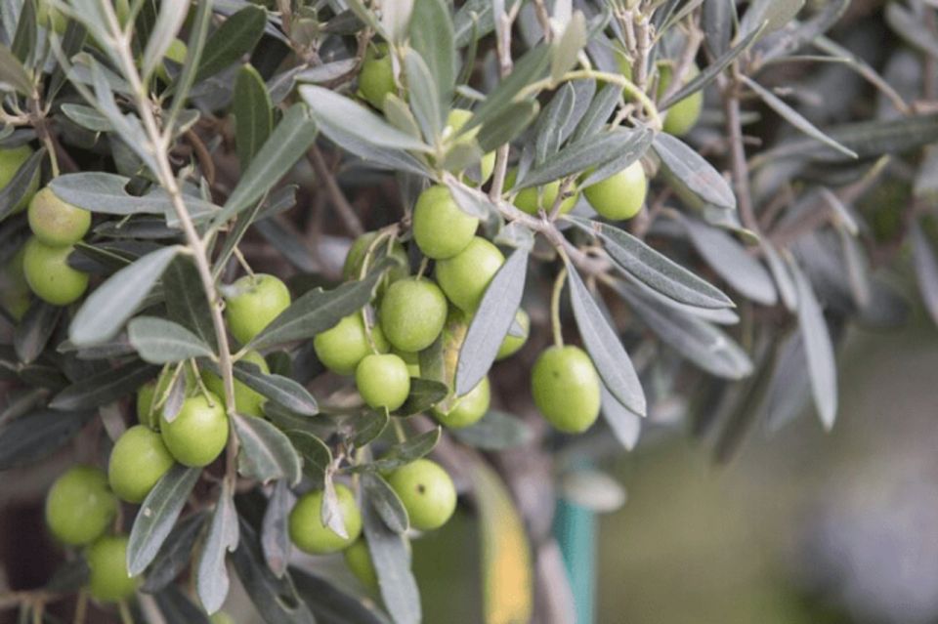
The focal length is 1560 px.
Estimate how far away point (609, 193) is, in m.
0.345
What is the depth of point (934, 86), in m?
0.488
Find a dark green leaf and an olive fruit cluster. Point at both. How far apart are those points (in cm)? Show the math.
Dark green leaf: at (490, 323), depth ≈ 33.1 cm
Olive fruit cluster: at (55, 248), depth ≈ 35.4 cm
Gap across the image ≈ 10.0 cm
Depth gap = 35.4 - 33.1 = 2.3 cm
Straight-line distance = √(gap across the image² + depth gap²) = √(10.0² + 2.3²) = 10.3 cm
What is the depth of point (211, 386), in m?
0.343
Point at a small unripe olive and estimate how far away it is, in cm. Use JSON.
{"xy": [566, 388], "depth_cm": 37.1}
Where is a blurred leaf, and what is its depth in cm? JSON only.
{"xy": [816, 348], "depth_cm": 46.8}
